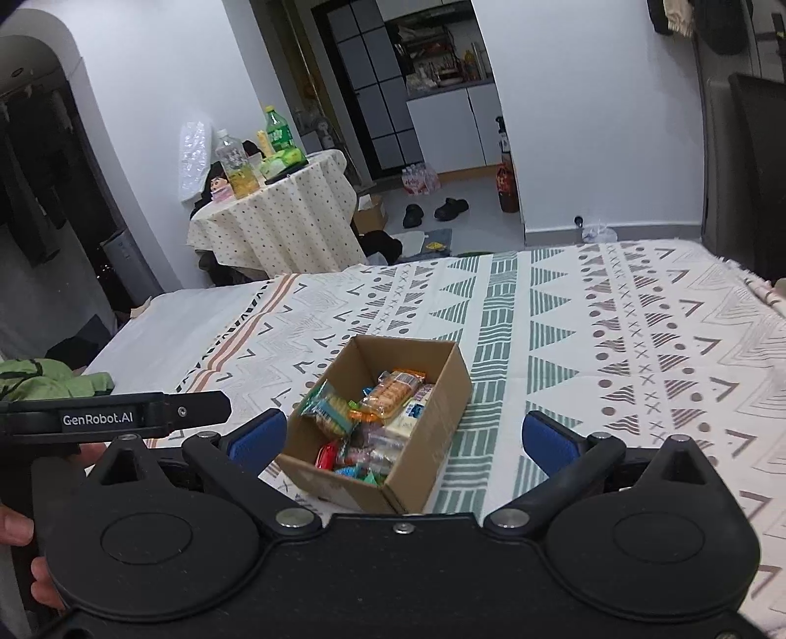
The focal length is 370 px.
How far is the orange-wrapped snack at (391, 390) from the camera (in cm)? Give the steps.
Actual span: about 4.1 cm
Endpoints: (381, 380), (404, 403)
Span in pixels = sqrt((404 - 381)^2 + (403 - 380)^2) = 33 px
Depth = focal length * actual span / span in pixels = 370 * 4.1 / 33 = 46.0 cm
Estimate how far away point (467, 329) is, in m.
0.60
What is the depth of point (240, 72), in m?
1.43
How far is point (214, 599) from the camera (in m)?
0.03
